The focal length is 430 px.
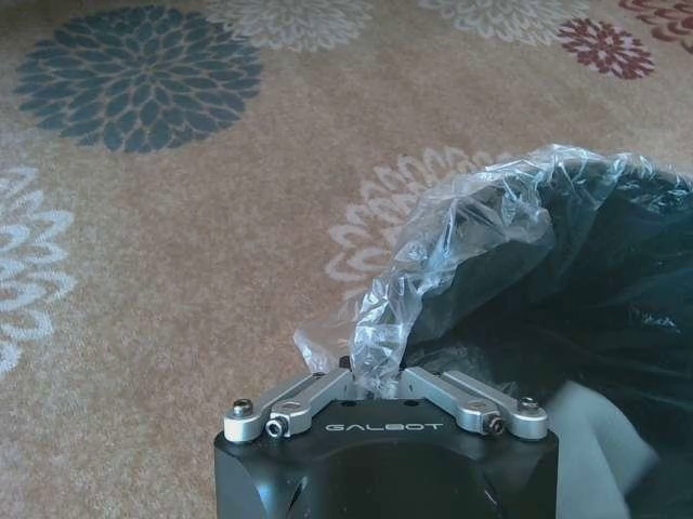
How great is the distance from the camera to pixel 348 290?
1.760 feet

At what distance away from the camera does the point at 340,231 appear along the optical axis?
1.902 feet

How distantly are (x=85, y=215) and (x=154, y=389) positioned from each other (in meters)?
0.26

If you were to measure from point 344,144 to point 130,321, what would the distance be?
1.295 ft

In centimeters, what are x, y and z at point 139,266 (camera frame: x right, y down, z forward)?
(-25.4, 0.2, 51.7)

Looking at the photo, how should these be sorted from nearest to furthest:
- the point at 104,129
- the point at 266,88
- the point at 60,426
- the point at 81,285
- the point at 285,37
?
1. the point at 60,426
2. the point at 81,285
3. the point at 104,129
4. the point at 266,88
5. the point at 285,37

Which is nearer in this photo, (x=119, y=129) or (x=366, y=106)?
(x=119, y=129)

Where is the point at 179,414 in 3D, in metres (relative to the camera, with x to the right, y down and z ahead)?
(-0.174, 0.155, 0.438)

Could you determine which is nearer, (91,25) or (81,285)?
(81,285)

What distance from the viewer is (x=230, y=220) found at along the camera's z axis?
1.861 feet

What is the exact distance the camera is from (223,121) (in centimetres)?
65.7

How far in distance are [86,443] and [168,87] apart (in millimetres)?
535

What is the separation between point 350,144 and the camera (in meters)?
0.67

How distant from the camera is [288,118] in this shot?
67.9 centimetres

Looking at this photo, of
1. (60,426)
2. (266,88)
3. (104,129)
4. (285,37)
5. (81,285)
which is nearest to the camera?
(60,426)

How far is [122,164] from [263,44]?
1.151 feet

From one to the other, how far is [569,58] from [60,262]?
38.34 inches

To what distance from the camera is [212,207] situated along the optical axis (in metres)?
0.57

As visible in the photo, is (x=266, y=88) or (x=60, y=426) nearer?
(x=60, y=426)

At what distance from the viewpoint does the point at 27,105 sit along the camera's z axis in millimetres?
625

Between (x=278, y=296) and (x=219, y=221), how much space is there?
138mm

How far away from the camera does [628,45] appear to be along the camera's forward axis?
92.6 cm

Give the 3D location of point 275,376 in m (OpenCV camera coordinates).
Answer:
(-0.080, 0.124, 0.471)
